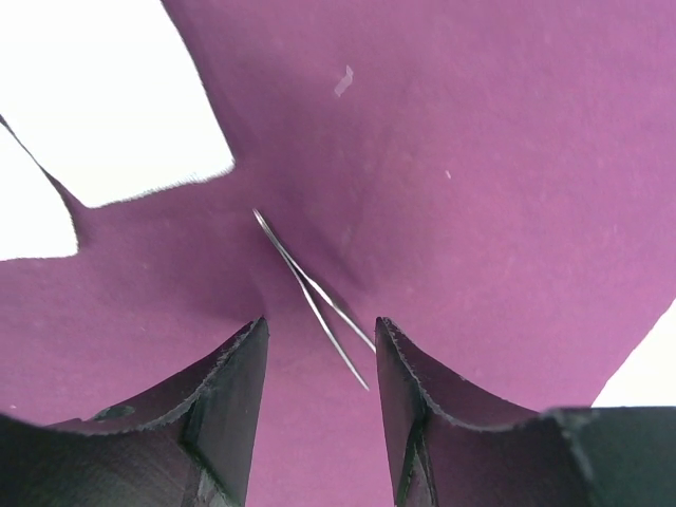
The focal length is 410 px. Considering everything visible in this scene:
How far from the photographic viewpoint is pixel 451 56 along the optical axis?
12.2 centimetres

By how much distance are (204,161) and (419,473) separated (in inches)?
3.62

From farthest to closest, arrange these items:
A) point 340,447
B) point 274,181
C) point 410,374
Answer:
point 340,447
point 274,181
point 410,374

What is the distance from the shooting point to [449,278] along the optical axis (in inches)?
6.50

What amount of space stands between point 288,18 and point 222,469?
0.11 meters

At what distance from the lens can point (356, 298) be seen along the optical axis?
159 millimetres

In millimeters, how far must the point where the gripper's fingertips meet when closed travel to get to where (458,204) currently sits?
66

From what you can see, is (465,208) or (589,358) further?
(589,358)

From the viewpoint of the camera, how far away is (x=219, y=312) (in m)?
0.15

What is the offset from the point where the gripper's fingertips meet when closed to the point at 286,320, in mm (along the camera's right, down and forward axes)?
(-14, 0, 8)

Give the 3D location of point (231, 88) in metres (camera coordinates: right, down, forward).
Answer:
(-0.031, -0.046, 0.112)

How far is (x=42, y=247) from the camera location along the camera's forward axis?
0.12 m

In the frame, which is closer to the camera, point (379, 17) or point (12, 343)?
point (379, 17)

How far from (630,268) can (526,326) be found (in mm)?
55

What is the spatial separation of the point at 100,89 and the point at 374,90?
73 mm

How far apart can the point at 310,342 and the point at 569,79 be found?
132 mm

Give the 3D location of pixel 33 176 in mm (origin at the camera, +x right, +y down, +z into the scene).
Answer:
(-84, -21, 109)

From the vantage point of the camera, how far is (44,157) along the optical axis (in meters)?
0.11

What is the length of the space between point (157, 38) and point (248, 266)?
7.2 cm

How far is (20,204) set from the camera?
0.366 feet

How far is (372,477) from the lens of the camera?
22.3 centimetres

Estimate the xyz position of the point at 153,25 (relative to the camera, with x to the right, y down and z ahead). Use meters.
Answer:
(-0.046, -0.055, 0.097)

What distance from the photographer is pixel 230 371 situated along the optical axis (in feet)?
0.32

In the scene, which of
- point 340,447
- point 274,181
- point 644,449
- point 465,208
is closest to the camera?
point 644,449

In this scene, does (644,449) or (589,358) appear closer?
(644,449)

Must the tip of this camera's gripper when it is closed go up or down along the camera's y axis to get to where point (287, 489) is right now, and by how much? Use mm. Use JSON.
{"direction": "down", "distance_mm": 95}

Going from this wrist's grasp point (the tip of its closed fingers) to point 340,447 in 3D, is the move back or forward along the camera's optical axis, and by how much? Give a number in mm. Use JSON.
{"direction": "forward", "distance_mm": 55}
